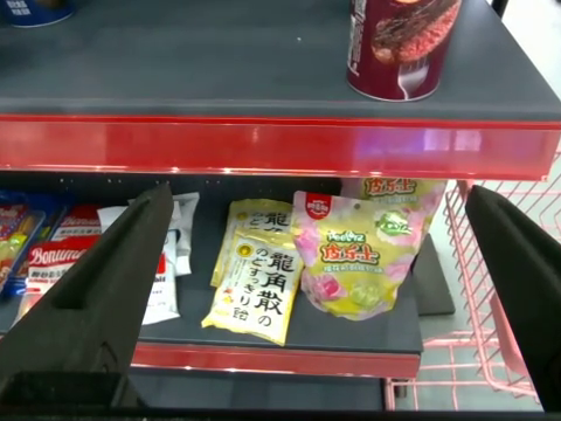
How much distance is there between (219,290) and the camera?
619 mm

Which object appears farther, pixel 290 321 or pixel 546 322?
pixel 290 321

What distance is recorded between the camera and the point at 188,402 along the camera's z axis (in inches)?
34.43

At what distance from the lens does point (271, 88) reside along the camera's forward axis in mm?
268

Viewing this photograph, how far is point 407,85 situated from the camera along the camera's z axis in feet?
0.803

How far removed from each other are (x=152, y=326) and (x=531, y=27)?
9.129 feet

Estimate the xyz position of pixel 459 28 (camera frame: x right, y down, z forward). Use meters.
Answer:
(0.157, -0.159, 0.327)

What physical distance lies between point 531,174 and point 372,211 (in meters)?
0.244

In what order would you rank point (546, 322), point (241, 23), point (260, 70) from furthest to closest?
1. point (241, 23)
2. point (260, 70)
3. point (546, 322)

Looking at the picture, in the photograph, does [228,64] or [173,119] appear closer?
[173,119]

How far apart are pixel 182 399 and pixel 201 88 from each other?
827 millimetres

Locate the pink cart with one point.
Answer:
(508, 336)

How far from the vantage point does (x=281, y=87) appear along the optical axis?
0.882 ft

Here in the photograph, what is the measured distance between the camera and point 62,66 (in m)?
0.306

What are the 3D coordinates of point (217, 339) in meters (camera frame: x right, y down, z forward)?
(-0.095, 0.196, 0.578)

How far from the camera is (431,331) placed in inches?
43.36

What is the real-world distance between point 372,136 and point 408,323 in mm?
432

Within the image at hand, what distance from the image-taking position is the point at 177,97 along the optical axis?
262mm
